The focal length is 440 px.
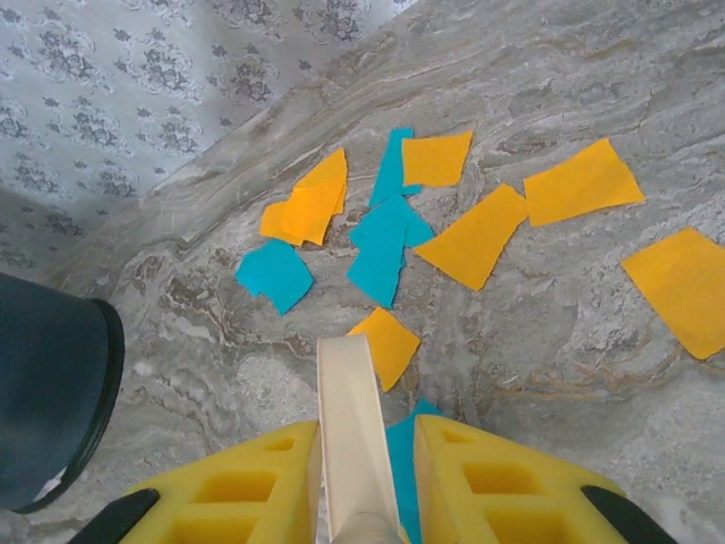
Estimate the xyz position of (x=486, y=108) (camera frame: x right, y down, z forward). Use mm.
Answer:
(94, -126, 338)

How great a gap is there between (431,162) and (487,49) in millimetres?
110

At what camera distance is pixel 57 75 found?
0.434 meters

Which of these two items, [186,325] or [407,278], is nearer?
[407,278]

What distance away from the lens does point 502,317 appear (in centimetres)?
27.0

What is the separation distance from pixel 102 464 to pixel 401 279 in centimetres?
34.4

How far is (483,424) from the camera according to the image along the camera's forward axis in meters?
0.253

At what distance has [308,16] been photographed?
0.428 m

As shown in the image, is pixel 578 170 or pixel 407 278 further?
pixel 407 278

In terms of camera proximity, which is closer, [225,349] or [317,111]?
[225,349]

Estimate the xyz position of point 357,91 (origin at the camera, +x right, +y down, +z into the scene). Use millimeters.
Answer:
(-6, -176, 429)

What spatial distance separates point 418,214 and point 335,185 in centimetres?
9.4

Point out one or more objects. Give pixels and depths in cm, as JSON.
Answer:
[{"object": "brush", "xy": [355, 431], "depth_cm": 9.2}, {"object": "orange scrap", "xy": [386, 345], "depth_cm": 30.5}]

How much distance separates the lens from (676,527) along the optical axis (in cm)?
19.4

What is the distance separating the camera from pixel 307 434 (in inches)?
3.23

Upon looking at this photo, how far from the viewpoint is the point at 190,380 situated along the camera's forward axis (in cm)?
39.8

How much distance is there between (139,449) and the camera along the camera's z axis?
0.399 metres

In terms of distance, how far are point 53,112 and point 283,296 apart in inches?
13.25
